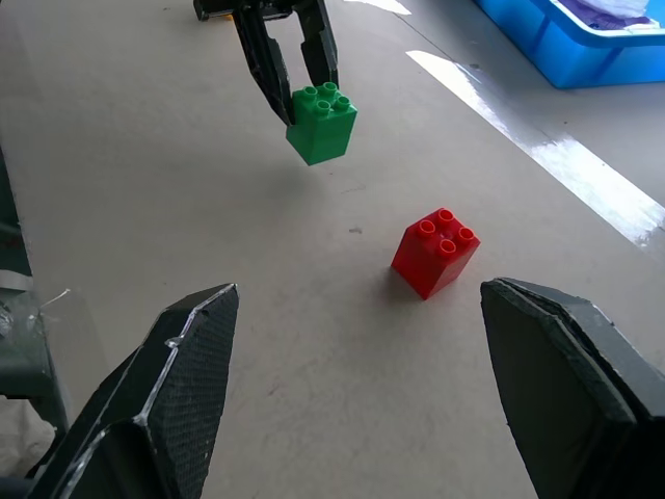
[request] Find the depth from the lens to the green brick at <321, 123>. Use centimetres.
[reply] 23.4cm
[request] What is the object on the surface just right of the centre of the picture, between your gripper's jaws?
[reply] A toy building brick
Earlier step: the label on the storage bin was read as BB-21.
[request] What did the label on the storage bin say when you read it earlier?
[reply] BB-21
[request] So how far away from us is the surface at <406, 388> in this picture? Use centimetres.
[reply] 19.9cm
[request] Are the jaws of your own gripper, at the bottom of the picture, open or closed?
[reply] My gripper is open.
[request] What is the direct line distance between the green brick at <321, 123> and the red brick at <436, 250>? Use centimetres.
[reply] 9.7cm
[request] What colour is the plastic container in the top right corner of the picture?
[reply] The container is blue.
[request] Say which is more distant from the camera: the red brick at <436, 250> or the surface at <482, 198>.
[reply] the surface at <482, 198>
